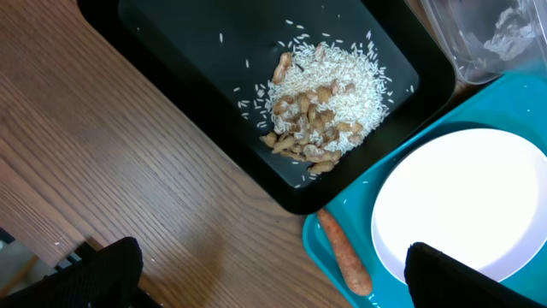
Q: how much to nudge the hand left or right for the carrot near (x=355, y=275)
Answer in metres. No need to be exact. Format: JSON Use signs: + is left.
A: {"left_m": -0.09}
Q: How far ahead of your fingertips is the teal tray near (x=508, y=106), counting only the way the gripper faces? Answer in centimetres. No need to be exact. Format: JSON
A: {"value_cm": 19}
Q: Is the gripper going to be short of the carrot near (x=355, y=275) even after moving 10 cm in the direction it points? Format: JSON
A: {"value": true}
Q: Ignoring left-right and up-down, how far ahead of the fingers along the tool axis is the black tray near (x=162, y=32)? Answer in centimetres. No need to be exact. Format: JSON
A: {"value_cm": 20}
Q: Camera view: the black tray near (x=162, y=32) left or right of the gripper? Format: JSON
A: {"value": "left"}
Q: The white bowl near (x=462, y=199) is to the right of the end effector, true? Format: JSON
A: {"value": true}
